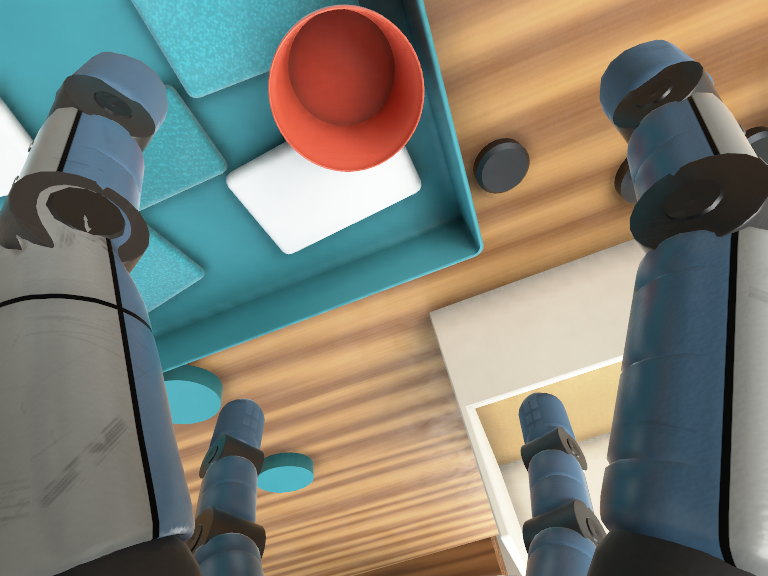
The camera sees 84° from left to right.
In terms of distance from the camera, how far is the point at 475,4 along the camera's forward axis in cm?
29.2

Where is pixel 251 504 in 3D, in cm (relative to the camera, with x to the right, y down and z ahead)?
(-4.1, 6.8, 13.2)

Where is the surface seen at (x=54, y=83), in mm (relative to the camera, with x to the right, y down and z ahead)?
(-220, -137, 283)

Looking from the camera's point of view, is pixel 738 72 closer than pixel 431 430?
Yes

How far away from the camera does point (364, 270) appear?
400 millimetres

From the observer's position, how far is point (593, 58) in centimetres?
32.8

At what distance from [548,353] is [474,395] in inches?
3.20

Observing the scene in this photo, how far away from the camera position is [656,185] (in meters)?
0.067

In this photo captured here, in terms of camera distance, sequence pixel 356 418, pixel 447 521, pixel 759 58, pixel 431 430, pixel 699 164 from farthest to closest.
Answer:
pixel 447 521
pixel 431 430
pixel 356 418
pixel 759 58
pixel 699 164

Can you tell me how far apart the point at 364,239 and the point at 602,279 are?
250 millimetres

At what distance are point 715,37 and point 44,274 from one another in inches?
17.88

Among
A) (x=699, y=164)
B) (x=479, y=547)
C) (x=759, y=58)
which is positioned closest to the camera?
(x=699, y=164)

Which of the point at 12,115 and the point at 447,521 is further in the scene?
the point at 447,521

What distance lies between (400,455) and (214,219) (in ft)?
1.708

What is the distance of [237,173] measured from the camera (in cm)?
33.0

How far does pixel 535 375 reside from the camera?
393 mm

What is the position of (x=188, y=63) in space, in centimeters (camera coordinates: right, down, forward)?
(-12.7, -14.6, 27.6)

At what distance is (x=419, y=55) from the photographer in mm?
296

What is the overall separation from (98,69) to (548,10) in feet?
1.037

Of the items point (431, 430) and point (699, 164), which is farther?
point (431, 430)

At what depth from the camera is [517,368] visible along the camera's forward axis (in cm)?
40.4

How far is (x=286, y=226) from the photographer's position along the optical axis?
0.364 metres

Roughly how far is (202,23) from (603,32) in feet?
0.928
